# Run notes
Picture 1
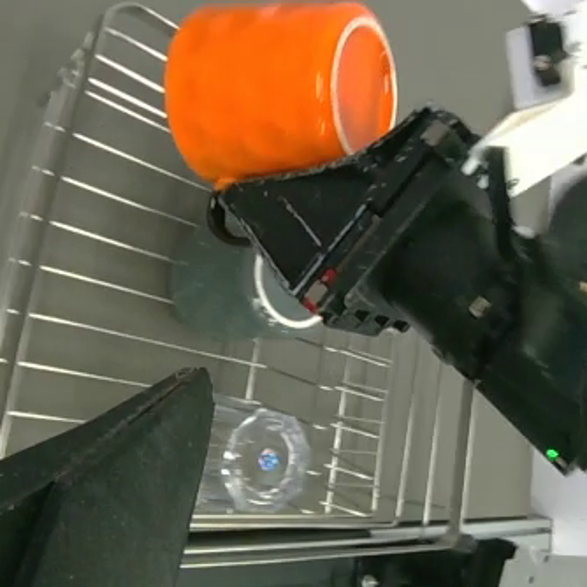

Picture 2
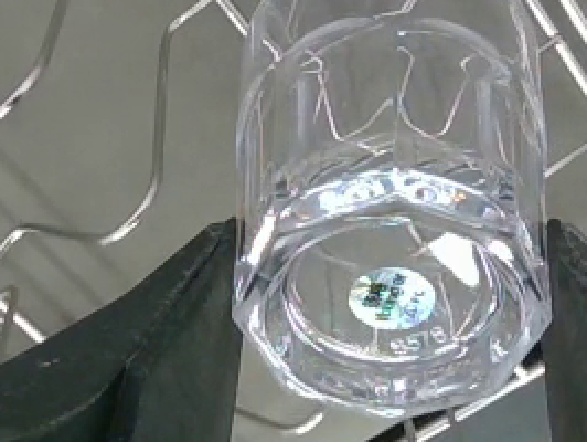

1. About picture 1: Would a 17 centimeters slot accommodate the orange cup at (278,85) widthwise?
Yes
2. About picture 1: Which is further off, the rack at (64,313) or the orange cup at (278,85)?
The rack
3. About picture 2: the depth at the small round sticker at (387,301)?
13.3 centimeters
